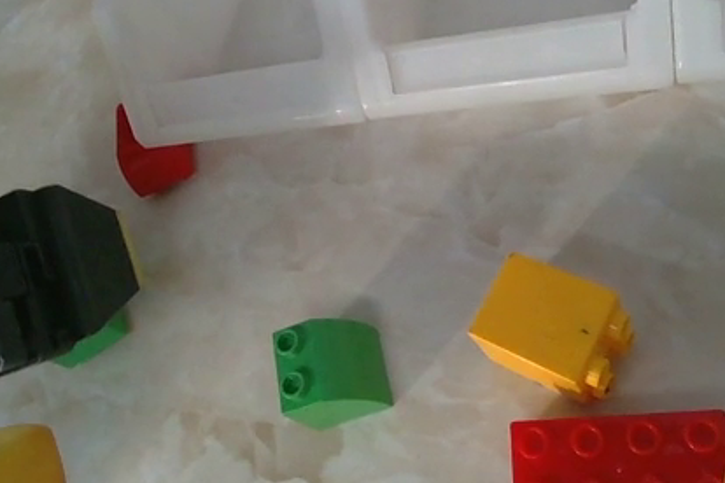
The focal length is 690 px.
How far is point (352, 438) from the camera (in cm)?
25.4
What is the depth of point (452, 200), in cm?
28.7
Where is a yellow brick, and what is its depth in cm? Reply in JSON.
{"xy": [554, 326], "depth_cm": 21.5}
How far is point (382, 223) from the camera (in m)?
0.294
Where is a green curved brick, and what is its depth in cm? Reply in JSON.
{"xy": [337, 373], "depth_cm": 24.2}
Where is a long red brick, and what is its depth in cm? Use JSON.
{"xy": [624, 471], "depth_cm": 19.7}
